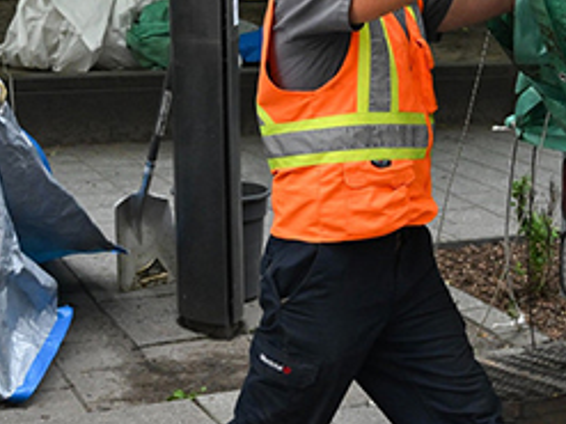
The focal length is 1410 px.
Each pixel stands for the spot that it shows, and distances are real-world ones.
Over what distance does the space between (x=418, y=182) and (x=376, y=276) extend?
22 centimetres

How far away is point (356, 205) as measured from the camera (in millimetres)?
2837

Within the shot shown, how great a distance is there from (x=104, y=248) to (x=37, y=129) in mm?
4017

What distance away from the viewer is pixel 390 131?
9.43 ft

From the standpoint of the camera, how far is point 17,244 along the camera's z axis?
15.5 feet

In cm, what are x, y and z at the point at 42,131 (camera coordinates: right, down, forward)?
(-149, -51, 906)

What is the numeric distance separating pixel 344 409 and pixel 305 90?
1.64m

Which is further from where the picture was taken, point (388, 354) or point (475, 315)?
point (475, 315)

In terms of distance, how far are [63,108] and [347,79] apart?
645 cm

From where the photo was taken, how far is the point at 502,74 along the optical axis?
10.1 meters

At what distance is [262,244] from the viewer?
225 inches

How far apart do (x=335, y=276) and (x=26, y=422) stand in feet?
5.52

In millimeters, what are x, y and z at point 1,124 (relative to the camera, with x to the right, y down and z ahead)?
(-899, -283, 4678)

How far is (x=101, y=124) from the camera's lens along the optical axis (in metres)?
9.23

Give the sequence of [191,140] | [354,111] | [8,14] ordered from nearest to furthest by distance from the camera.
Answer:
[354,111]
[191,140]
[8,14]

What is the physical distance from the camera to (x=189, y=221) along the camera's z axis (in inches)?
203

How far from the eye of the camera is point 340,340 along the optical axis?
9.43 feet

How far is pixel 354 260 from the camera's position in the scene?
9.42 feet

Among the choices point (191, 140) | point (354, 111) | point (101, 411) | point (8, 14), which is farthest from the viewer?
point (8, 14)

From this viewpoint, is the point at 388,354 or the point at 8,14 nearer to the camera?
the point at 388,354

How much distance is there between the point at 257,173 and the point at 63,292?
290 centimetres

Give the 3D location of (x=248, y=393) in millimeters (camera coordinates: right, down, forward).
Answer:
(-69, 375, 2969)

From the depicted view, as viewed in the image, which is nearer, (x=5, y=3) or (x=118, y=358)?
(x=118, y=358)
